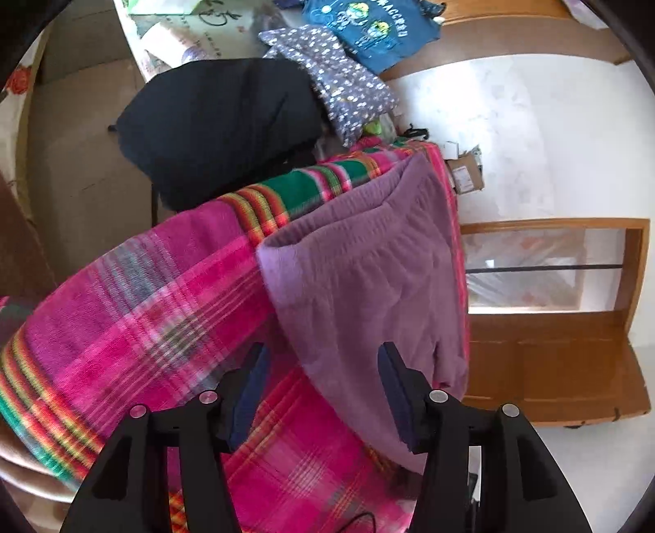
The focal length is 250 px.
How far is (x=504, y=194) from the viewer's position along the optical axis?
1.109m

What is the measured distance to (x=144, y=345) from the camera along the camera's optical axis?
0.077 m

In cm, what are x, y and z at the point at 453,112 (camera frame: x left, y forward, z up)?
(-69.7, 103.1, 92.7)

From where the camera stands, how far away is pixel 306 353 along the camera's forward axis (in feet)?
0.425

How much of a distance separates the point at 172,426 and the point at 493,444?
0.335 feet

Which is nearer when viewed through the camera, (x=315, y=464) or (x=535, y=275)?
(x=315, y=464)

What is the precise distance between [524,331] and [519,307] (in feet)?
0.866

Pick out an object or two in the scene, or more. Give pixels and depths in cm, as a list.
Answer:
- trousers (369, 279): 16.7 cm
- dotted purple garment (340, 86): 28.4 cm
- black chair (221, 123): 19.6 cm

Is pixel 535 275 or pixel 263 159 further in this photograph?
pixel 535 275

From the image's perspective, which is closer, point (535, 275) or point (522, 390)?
point (522, 390)

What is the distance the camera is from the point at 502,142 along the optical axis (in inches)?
37.96

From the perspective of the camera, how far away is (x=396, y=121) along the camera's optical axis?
110.3 centimetres

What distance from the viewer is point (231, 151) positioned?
0.697 feet

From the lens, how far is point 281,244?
126mm

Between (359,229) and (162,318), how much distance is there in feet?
0.426

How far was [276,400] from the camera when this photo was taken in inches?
5.05

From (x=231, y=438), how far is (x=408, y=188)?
0.856ft

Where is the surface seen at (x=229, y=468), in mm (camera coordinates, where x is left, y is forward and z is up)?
(51, 98, -98)
